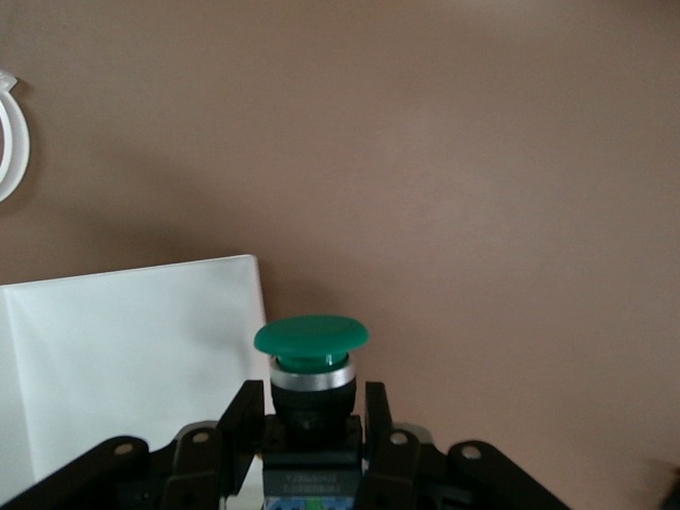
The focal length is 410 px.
distance between the green-capped button at [311, 351] and the spot at pixel [35, 296]:
388 mm.
3D distance between the spot at pixel [576, 244] and the spot at pixel [231, 133]:
387 mm.
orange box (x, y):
No orange box in view.
